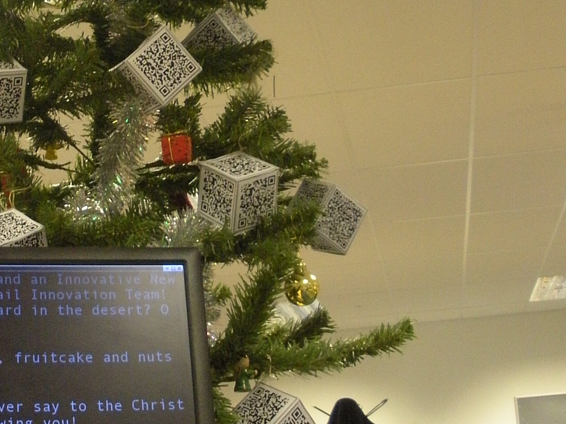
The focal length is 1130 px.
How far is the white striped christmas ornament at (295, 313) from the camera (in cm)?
136.0
